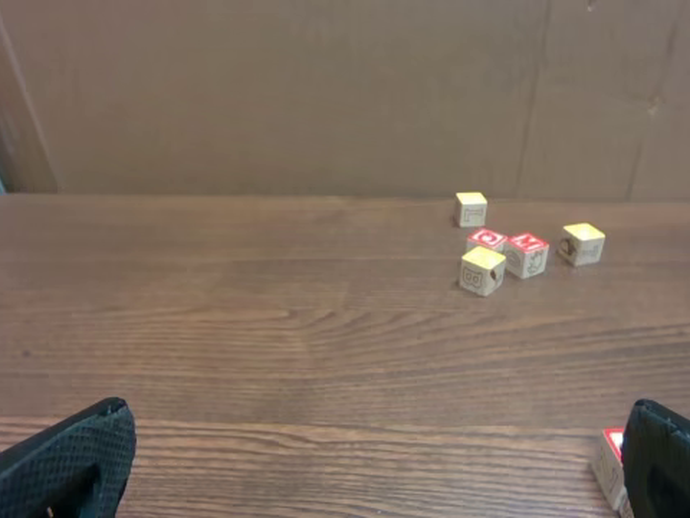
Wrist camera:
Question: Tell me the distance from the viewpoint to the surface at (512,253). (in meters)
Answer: 0.437

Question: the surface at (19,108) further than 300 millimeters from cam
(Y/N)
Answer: Y.

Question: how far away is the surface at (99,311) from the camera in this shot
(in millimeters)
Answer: 416

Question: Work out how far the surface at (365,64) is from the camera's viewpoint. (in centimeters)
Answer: 54.7

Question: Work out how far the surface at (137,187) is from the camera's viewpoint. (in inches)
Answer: 26.5

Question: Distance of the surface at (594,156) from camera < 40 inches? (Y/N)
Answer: Y.

